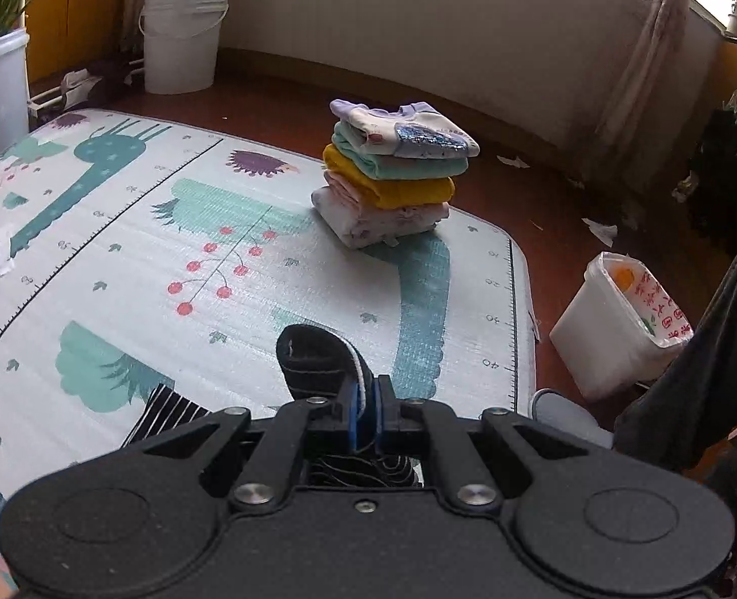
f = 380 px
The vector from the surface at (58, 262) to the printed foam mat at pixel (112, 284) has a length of 13.5 cm.
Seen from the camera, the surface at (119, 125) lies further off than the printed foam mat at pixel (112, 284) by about 34.2 cm.
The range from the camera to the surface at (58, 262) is 46.2 cm.
